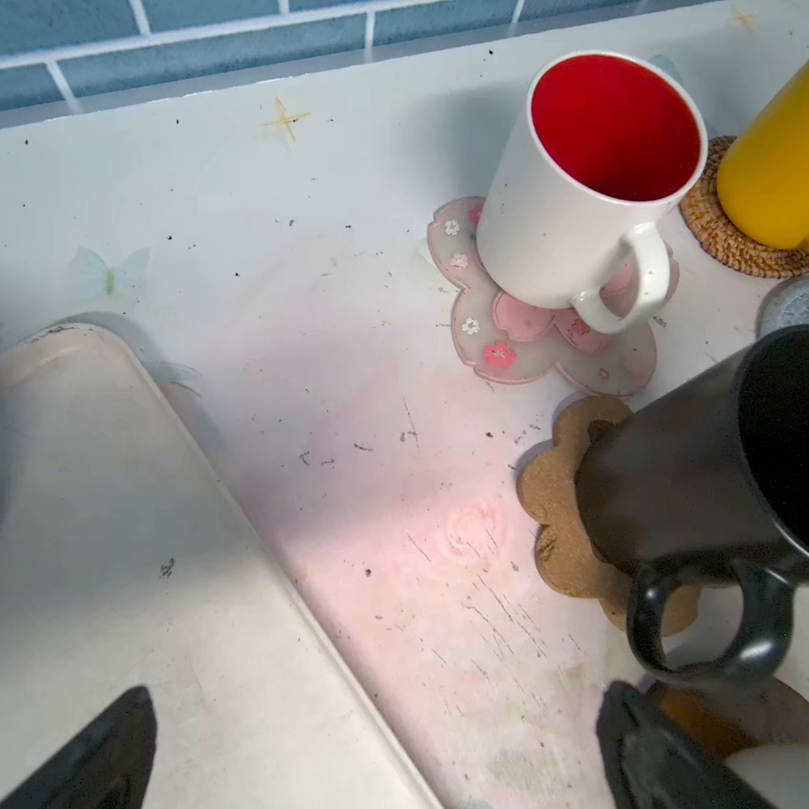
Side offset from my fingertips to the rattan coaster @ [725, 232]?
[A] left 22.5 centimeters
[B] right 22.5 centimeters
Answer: B
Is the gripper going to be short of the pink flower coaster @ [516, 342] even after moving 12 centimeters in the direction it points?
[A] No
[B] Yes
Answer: B
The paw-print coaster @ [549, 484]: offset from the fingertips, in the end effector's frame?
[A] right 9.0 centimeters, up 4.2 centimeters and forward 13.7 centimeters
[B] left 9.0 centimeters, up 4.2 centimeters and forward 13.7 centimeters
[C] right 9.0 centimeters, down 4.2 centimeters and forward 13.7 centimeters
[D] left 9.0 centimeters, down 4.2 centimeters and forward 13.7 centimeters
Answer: C
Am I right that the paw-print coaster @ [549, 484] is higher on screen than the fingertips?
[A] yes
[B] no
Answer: A
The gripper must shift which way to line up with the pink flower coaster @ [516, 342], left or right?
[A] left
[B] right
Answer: B
